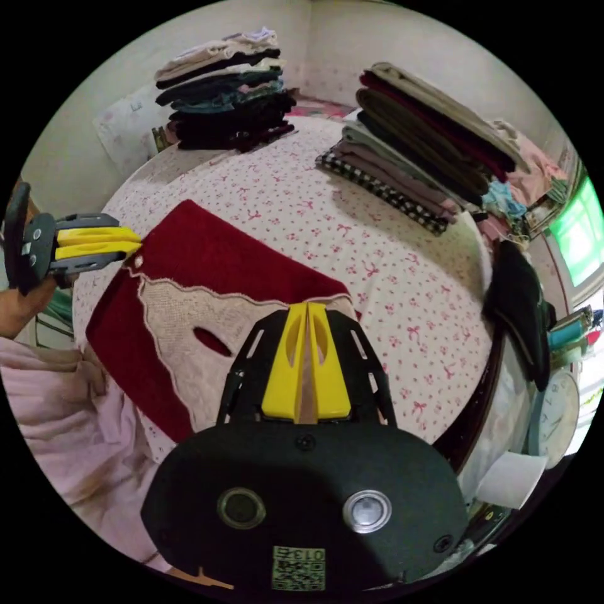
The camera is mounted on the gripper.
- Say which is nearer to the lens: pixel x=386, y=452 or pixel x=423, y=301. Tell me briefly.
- Pixel x=386, y=452 is the nearer one.
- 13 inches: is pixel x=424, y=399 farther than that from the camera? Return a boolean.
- False
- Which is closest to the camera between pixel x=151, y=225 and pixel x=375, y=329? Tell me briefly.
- It looks like pixel x=375, y=329 is nearer.
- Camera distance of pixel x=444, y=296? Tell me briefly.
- Roughly 10.7 inches.
